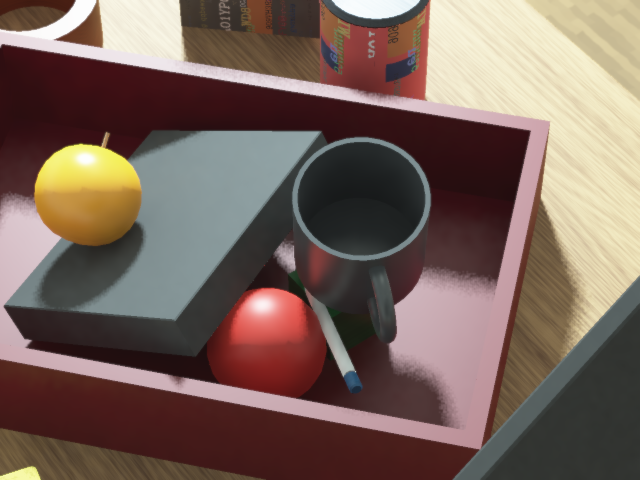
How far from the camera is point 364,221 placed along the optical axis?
123.1 centimetres

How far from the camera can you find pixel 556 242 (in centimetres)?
131.0

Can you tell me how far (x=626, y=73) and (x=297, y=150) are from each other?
4.967 feet

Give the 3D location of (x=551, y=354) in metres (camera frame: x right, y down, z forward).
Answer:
(0.147, 0.072, 1.251)

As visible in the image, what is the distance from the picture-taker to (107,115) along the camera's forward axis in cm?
135.6

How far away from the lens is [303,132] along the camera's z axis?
125.2 cm

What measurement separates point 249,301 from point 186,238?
0.196 ft

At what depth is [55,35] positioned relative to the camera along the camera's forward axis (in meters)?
1.37

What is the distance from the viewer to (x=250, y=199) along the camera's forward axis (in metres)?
1.22

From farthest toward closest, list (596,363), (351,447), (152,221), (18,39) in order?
(18,39) → (152,221) → (351,447) → (596,363)

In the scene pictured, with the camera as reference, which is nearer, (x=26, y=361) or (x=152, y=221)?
(x=26, y=361)

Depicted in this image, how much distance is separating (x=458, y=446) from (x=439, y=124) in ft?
0.84

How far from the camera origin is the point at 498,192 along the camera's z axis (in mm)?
1325

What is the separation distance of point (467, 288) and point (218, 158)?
182 millimetres

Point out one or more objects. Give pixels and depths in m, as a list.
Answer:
- box (172, 245): 1.210 m

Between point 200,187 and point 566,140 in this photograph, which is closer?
point 200,187

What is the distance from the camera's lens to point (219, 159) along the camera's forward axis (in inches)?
49.94

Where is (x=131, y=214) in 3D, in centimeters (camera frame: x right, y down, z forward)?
(-11.6, -1.6, 121.8)
